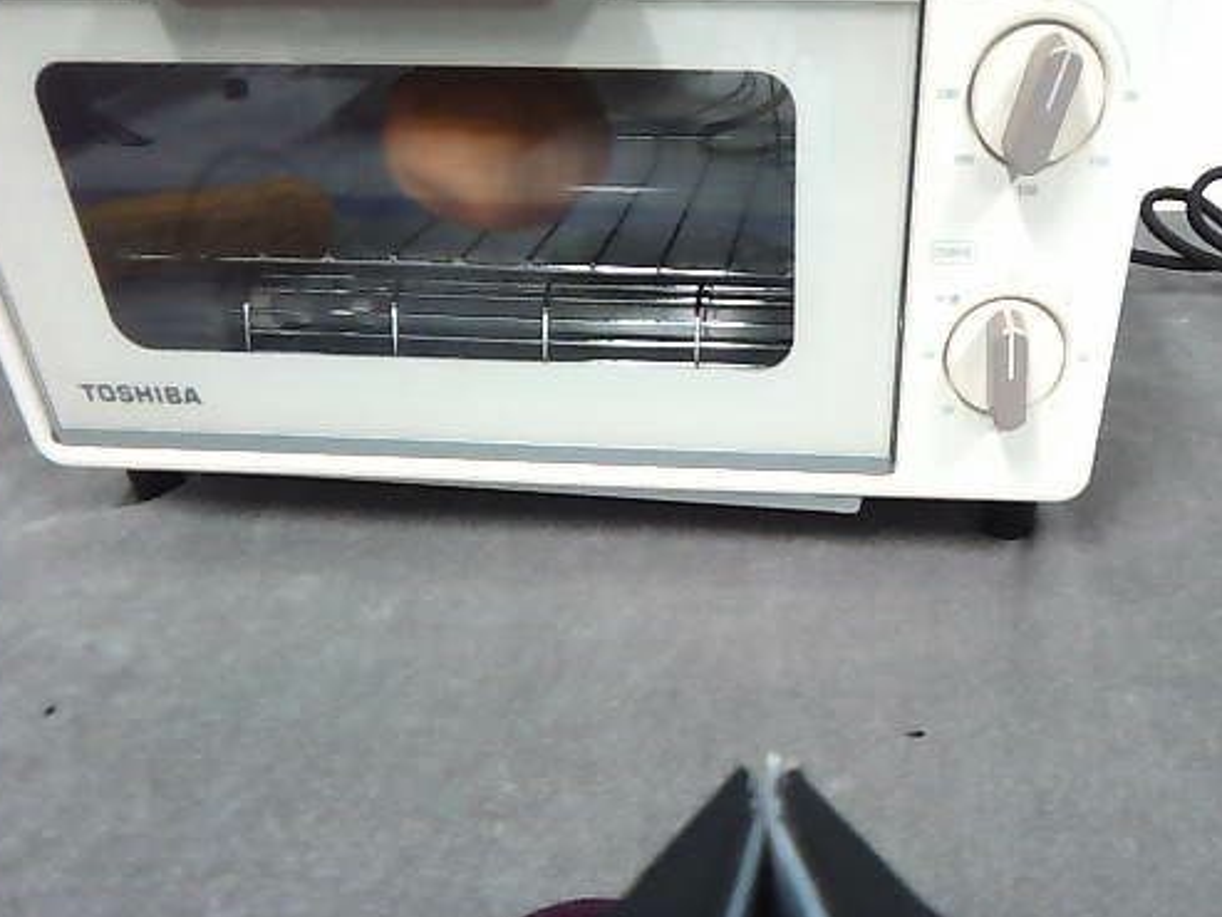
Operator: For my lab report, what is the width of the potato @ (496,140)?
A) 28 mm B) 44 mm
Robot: B)
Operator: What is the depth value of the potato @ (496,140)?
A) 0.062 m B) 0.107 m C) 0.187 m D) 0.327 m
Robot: D)
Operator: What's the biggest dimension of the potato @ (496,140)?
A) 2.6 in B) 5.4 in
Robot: A)
